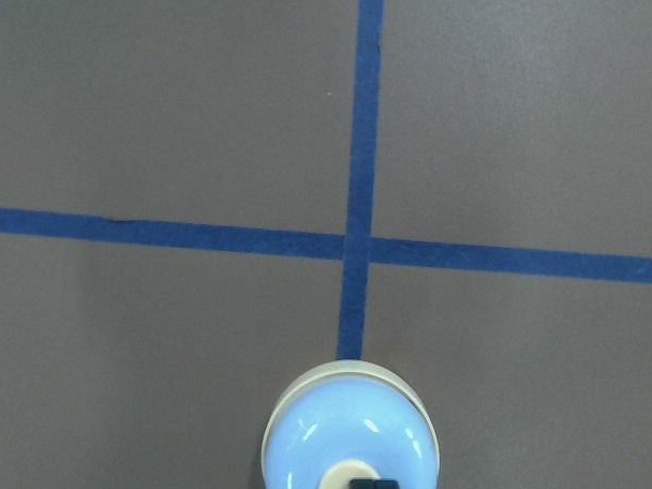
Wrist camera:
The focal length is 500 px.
Query: what depth is the spot at (142, 5) at
1) 35 centimeters 2) 20 centimeters
Result: 2
Query: How far into the scene is the spot at (463, 13), counting from the camera?
1) 53 centimeters 2) 32 centimeters 3) 19 centimeters 4) 87 centimeters
Result: 3
Query: I want to know how far the spot at (433, 32) is from the camera.
1) 37 centimeters 2) 10 centimeters 3) 71 centimeters 4) 20 centimeters
Result: 4
Query: From where this photo was taken, how far away is the spot at (352, 440)?
1) 16 centimeters 2) 11 centimeters
Result: 1
Query: What's the camera's distance to the spot at (197, 156)?
1) 33 centimeters 2) 20 centimeters
Result: 2
